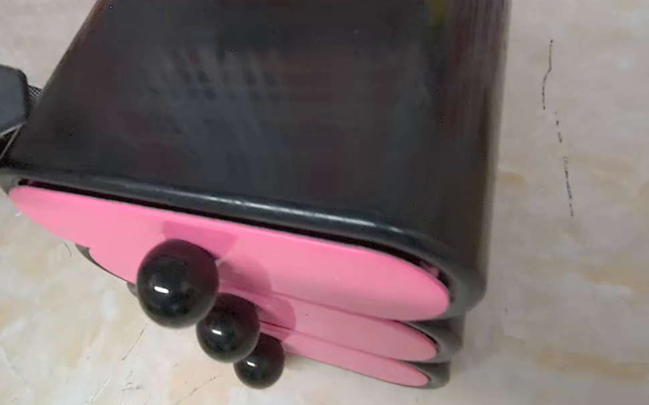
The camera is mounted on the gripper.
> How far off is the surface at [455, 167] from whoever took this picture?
14.1cm or so.
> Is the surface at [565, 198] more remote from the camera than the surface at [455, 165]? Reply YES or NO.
YES
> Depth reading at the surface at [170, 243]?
Roughly 15.3cm.
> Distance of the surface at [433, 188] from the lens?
Close to 13.6cm.
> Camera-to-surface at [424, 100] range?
It's about 14.8cm away.
